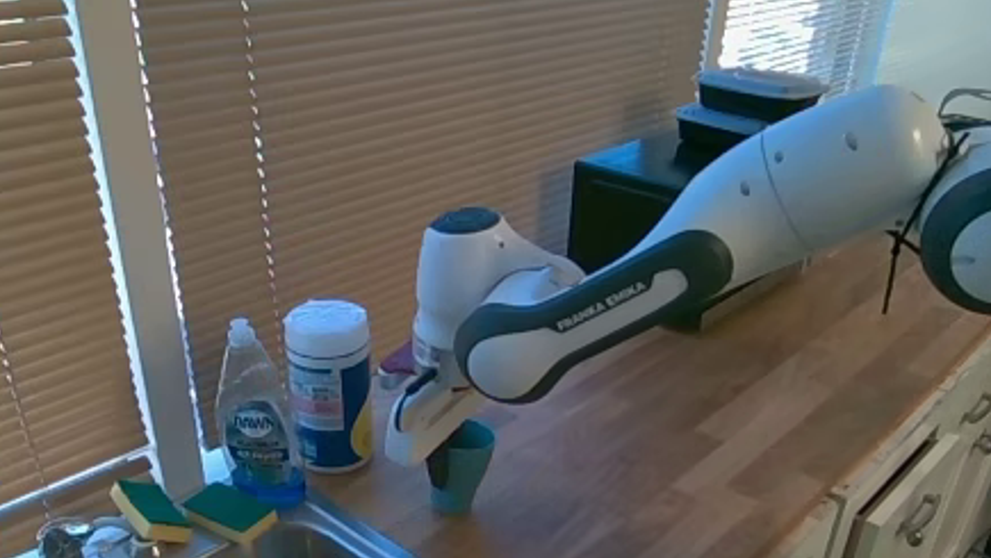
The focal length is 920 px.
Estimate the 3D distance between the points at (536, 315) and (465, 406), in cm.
25.8
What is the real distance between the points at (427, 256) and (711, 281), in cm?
28.1
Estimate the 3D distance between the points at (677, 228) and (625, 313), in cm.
7.9
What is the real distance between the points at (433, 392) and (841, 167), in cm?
43.8
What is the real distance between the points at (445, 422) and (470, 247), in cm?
21.5
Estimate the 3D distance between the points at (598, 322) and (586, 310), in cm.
1.4
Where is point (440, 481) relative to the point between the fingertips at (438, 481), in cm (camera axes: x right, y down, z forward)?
0.2, -0.1, -1.7
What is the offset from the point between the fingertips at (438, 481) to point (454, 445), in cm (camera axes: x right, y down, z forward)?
1.7, -4.5, -3.5
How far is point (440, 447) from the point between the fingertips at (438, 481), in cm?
7.6
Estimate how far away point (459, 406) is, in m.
1.021
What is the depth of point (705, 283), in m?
0.737
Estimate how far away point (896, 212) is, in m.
0.706
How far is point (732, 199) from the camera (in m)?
0.729
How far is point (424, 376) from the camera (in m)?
0.955
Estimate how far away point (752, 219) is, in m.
0.725
